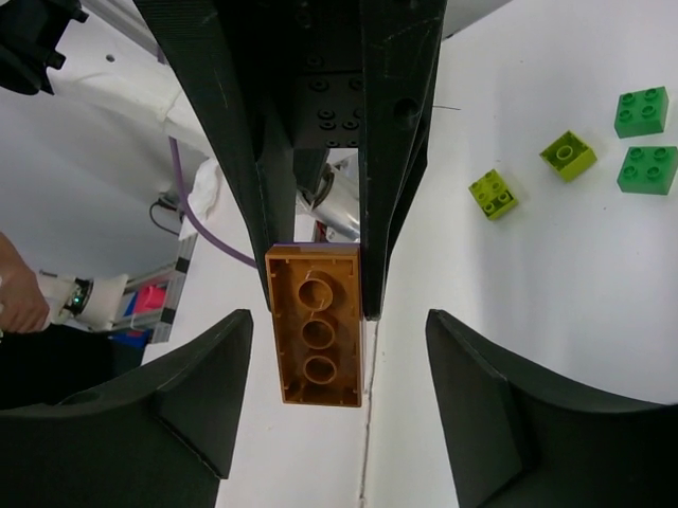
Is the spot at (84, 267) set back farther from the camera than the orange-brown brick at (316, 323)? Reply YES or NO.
YES.
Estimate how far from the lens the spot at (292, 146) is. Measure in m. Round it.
0.19
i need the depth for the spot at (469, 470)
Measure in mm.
99
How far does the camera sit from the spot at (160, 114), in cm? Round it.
38
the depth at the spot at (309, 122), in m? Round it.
0.18
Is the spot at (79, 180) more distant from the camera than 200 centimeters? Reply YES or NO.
NO.
